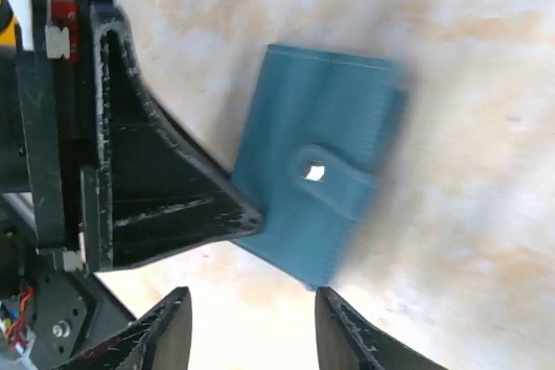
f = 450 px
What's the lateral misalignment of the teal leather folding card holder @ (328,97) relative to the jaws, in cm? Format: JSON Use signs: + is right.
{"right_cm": 3}
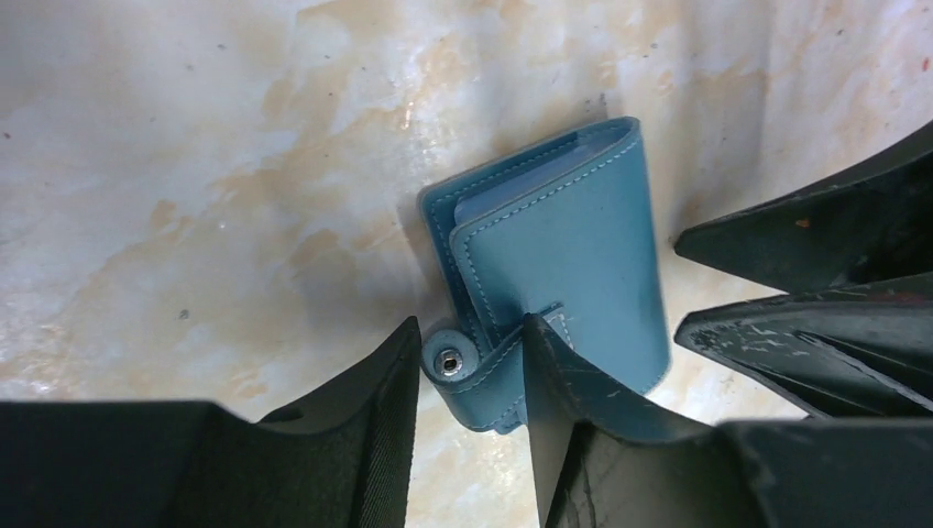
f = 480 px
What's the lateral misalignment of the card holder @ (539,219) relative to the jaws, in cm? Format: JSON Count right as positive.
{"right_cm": 2}
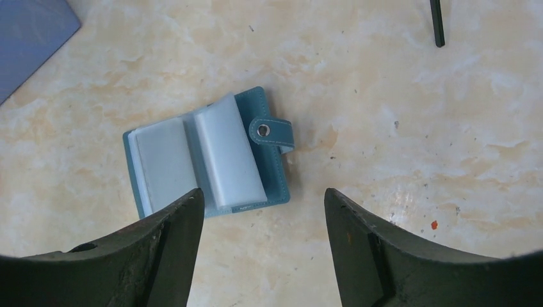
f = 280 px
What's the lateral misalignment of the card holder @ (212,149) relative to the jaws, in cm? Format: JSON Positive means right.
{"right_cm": -5}
